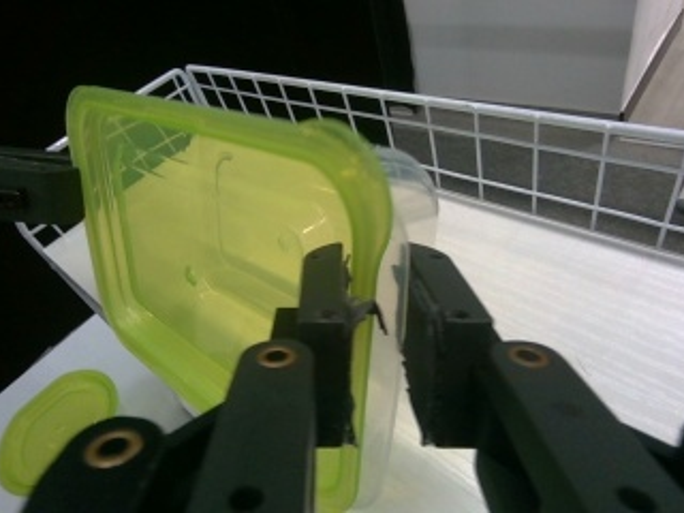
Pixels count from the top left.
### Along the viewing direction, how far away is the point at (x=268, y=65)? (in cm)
129.0 cm

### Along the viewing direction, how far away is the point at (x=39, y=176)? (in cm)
18.0 cm

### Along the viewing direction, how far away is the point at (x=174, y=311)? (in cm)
21.4 cm

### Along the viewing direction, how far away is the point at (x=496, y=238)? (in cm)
21.1 cm

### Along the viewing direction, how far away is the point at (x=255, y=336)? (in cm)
19.0 cm

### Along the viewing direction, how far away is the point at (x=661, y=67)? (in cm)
170.9 cm

